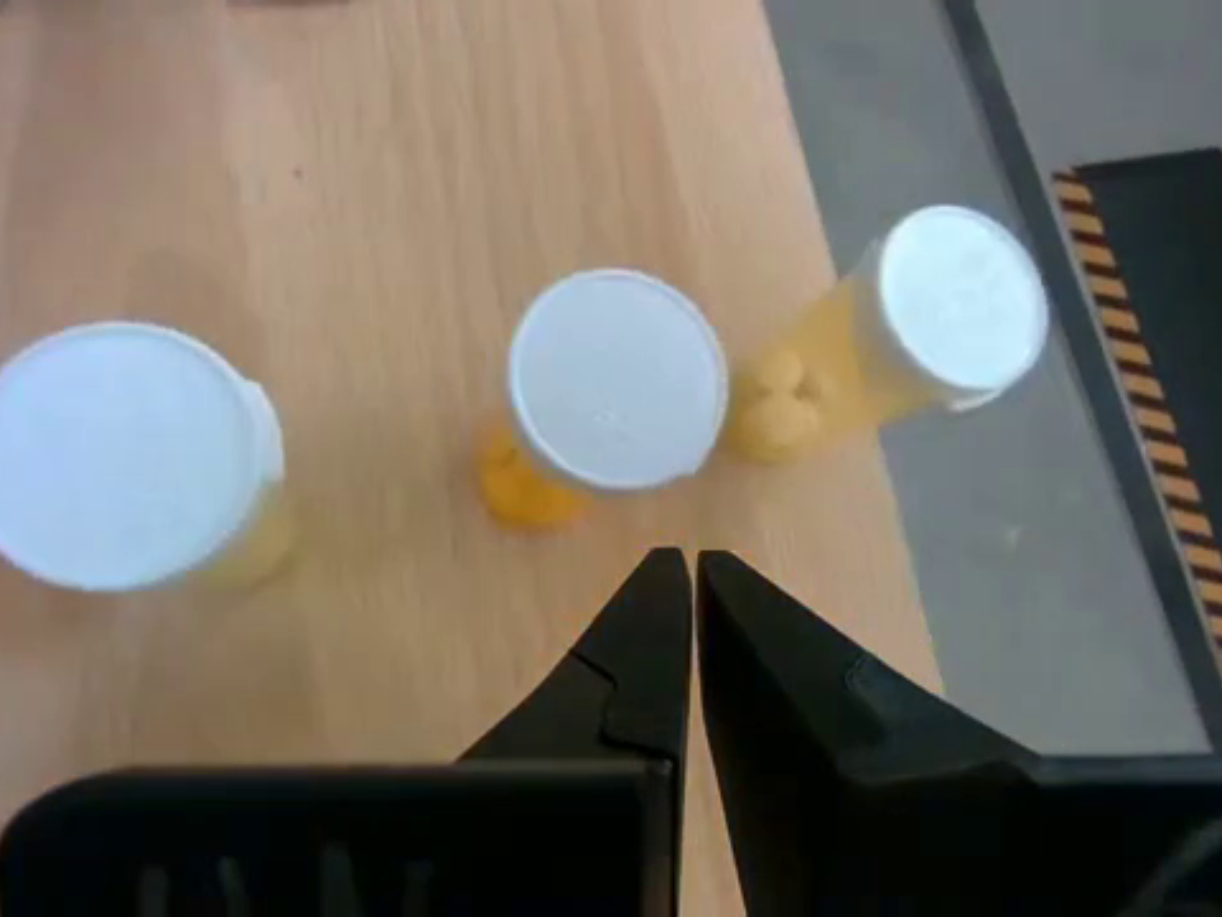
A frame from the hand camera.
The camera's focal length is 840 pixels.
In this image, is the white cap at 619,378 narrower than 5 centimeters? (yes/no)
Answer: yes
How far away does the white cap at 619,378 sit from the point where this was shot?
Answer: 3.8 inches
